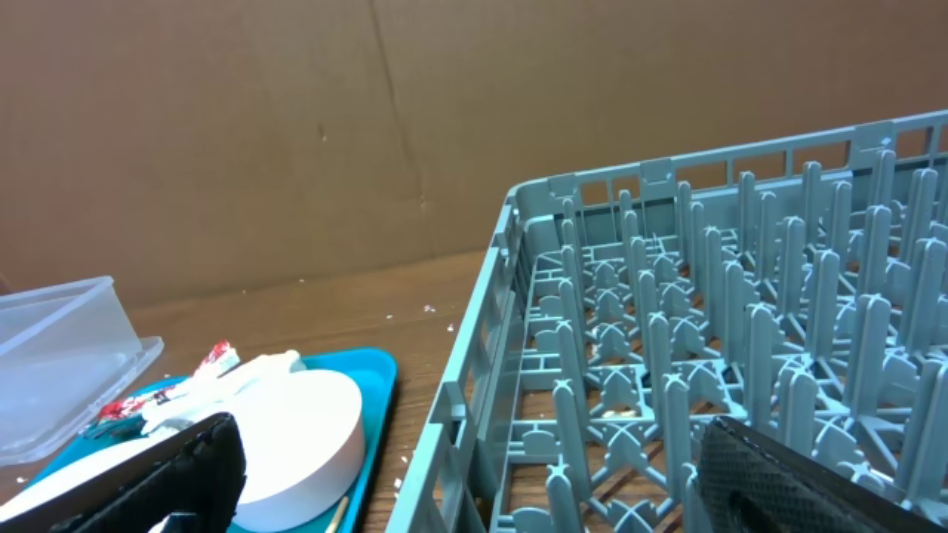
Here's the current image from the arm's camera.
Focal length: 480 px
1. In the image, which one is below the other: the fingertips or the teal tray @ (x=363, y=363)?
the fingertips
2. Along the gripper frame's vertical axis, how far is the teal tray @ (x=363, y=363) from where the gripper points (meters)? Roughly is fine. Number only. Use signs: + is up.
-0.20
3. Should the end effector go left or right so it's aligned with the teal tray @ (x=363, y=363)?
left
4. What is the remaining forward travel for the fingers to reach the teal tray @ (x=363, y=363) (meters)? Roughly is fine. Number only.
0.30
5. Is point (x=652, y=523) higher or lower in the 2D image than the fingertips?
lower
